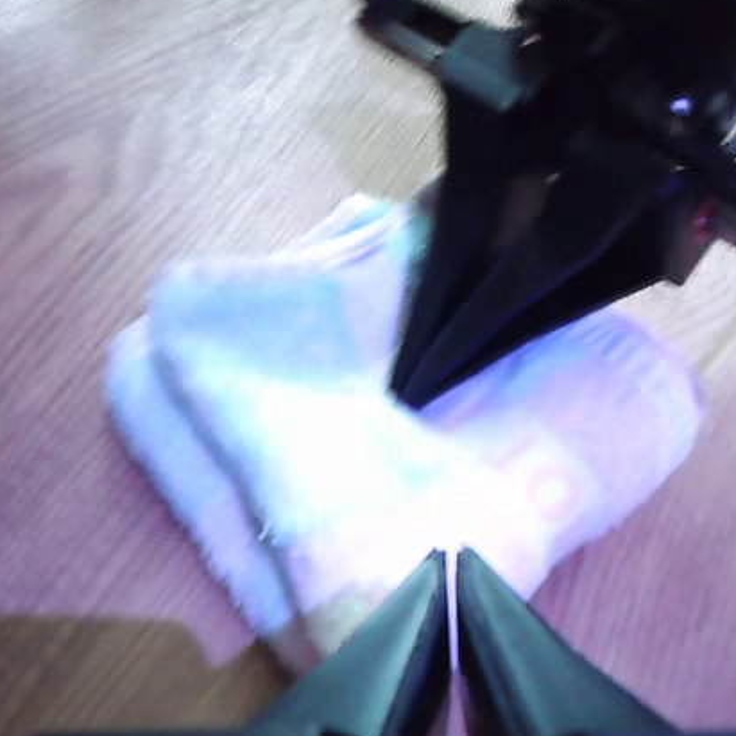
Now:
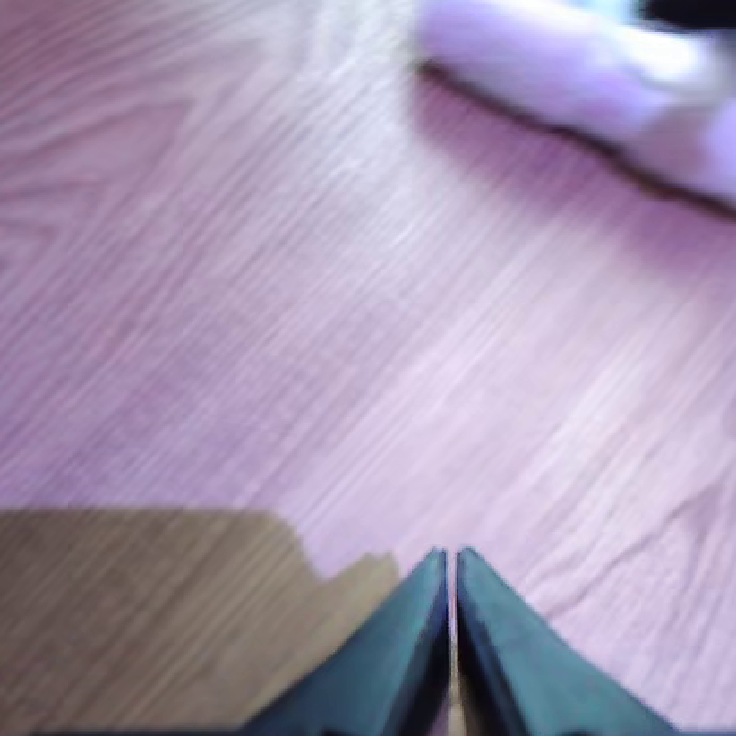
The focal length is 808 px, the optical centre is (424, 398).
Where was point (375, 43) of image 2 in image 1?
[183, 164]
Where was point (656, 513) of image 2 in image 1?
hidden
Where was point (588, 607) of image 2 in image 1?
hidden
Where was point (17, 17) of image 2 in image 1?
out of view
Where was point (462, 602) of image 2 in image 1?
on the gripper
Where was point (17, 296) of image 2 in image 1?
out of view
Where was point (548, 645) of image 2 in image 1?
on the gripper
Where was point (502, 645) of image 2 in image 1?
on the gripper
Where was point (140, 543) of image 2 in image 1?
out of view
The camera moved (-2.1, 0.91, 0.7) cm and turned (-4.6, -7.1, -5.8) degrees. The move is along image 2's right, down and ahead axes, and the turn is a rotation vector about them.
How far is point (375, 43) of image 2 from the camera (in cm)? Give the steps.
In image 1: (183, 164)
Lens distortion: small
With the camera's turn undone = (183, 164) rotated by (4.6, 7.1, 5.8) degrees = (311, 81)
Disparity in x = 311 - 375 = -64 px
Pixels from centre = 311 - 424 = -113 px
Depth = (focal length · move right - pixels from centre · move ahead) / disparity = (808 · (-2.1) - (-113) · 0.7) / (-64) = (-1696.8 - (-79.1)) / (-64) = -1617.7 / (-64) = 25.3 cm
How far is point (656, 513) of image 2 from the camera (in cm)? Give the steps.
In image 1: hidden, so can't triangulate
Estimated depth ≈ 20.0 cm
